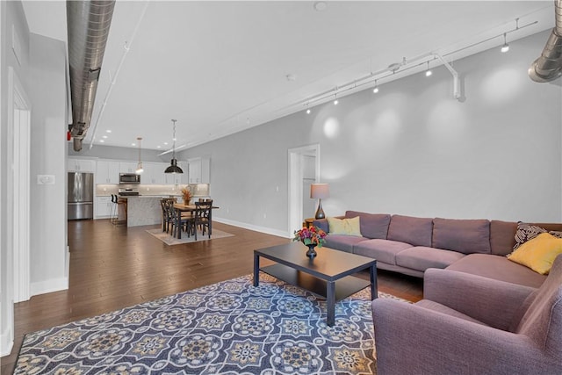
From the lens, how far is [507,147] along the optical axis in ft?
10.6

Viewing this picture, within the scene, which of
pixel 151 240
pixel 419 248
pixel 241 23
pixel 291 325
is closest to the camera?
pixel 291 325

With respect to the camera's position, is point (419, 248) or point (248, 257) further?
point (248, 257)

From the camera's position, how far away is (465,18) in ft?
8.87

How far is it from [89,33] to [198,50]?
1.28 m

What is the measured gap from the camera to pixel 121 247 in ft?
17.0

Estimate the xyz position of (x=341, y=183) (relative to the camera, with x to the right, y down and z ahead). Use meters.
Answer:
(1.22, -0.07, 5.15)

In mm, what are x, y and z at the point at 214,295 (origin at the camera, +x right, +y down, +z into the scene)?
(-755, 1230, 2891)

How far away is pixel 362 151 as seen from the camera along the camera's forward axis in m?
4.80

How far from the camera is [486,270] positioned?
243 centimetres

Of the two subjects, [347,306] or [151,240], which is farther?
[151,240]

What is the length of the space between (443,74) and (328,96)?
1945 millimetres

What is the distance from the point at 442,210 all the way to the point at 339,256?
6.57 feet

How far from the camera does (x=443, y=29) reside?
2.88m

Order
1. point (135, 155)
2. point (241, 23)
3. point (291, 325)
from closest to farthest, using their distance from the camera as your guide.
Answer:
point (291, 325) < point (241, 23) < point (135, 155)

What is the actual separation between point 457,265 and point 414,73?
3026 millimetres

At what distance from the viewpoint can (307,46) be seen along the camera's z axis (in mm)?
3168

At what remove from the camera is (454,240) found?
130 inches

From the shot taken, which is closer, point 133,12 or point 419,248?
point 133,12

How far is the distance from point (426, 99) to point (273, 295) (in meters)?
3.67

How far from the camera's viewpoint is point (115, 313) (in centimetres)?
251

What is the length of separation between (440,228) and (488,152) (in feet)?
3.92

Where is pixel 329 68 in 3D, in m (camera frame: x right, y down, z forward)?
(0.73, -1.78, 3.82)
